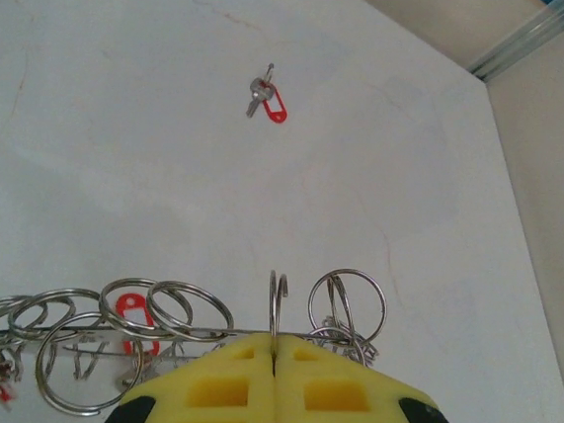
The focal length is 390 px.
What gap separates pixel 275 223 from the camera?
34.6 cm

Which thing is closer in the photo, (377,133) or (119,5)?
(119,5)

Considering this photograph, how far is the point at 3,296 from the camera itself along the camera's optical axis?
0.219 meters

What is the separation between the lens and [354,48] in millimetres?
534

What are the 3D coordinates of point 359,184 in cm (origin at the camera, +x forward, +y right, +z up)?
(42.9, 8.4, 3.0)

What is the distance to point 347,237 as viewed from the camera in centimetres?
38.8

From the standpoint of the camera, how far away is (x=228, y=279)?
302mm

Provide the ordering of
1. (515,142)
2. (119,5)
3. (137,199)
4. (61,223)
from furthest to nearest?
1. (515,142)
2. (119,5)
3. (137,199)
4. (61,223)

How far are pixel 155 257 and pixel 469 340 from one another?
35.1cm

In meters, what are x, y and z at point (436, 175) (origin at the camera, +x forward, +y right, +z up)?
(0.521, 0.204, 0.048)

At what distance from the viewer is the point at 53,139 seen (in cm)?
26.9

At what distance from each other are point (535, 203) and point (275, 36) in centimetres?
48.8

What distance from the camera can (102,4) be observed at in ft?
1.105

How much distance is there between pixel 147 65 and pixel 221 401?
0.330 metres

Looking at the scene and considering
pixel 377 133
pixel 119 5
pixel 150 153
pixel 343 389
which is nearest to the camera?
pixel 343 389

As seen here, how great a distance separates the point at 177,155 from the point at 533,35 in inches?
28.04

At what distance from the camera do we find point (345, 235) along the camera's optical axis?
1.271 ft

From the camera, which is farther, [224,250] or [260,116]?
[260,116]

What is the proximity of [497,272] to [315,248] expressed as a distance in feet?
0.969

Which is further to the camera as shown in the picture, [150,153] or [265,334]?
[150,153]

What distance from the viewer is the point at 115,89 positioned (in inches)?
12.25

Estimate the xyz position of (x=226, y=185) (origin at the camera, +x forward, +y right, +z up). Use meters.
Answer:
(0.334, -0.048, 0.023)

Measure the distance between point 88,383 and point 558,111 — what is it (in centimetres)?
75.4
